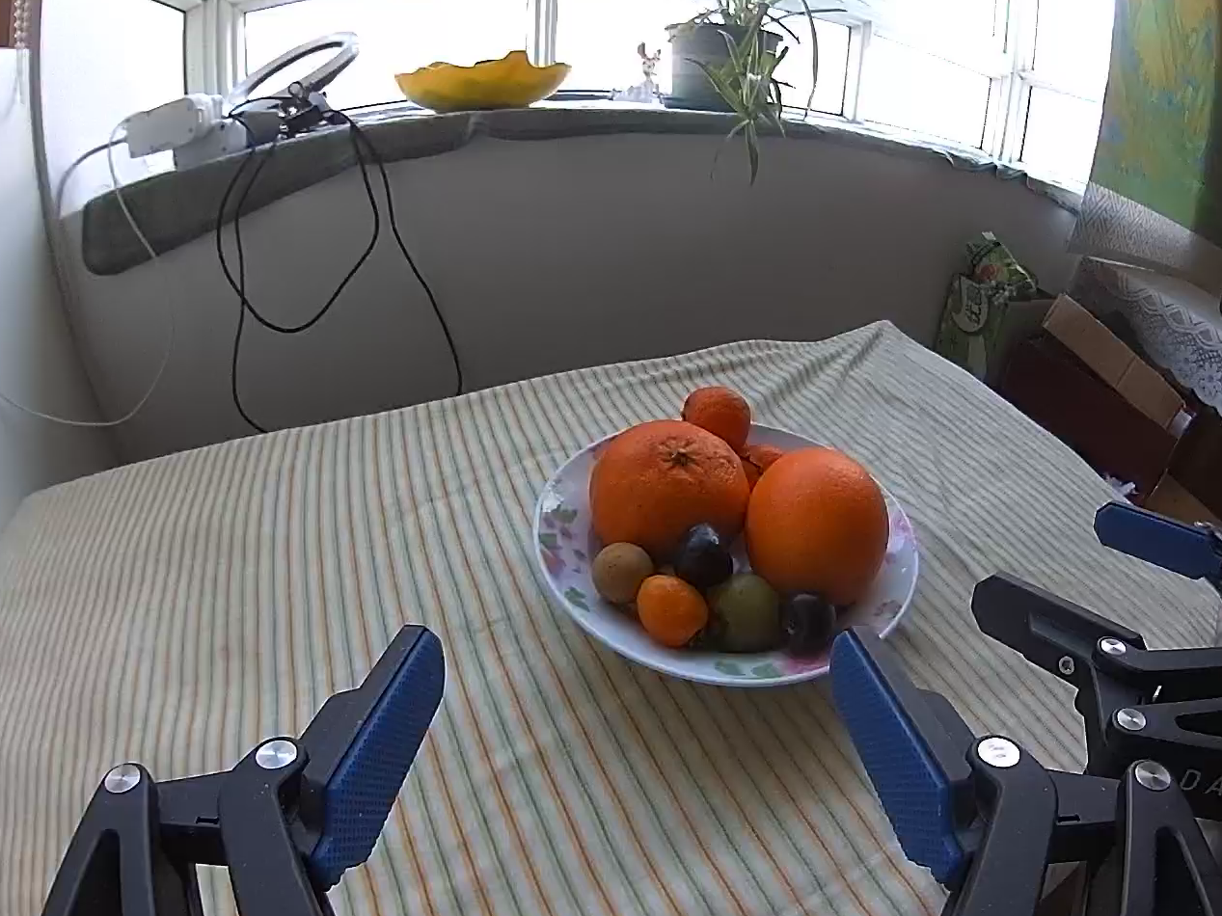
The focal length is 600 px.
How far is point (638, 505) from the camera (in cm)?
24.7
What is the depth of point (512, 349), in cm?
63.3
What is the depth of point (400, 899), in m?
0.149
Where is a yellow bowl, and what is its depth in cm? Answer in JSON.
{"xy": [496, 83], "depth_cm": 47.5}
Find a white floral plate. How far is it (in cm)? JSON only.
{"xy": [560, 526], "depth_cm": 26.9}
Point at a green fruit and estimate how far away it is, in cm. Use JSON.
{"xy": [743, 606], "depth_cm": 22.3}
